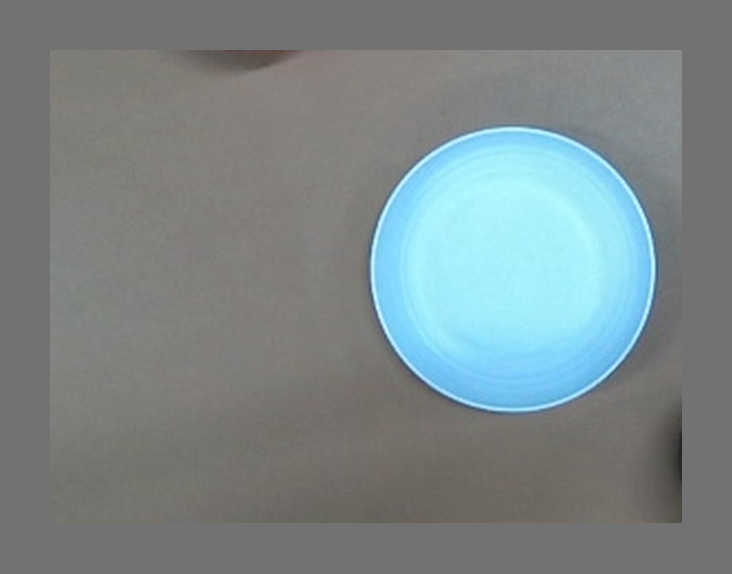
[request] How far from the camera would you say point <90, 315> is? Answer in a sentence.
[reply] The depth is 26.4 in.
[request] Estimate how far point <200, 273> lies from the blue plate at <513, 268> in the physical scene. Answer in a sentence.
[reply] I'd say 9.1 in.
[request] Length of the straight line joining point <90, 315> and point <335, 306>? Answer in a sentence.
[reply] My estimate is 7.2 in.
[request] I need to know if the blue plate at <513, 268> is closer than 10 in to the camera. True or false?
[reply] false
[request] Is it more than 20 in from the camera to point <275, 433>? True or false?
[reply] true
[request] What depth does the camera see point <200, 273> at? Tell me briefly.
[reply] Roughly 25.8 in.
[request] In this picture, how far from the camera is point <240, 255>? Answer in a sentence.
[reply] I'd say 25.6 in.
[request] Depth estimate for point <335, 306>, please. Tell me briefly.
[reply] About 25.1 in.
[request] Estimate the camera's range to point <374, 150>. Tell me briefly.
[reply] Roughly 24.8 in.
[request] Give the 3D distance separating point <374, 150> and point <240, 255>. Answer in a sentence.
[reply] It's about 4.9 in.
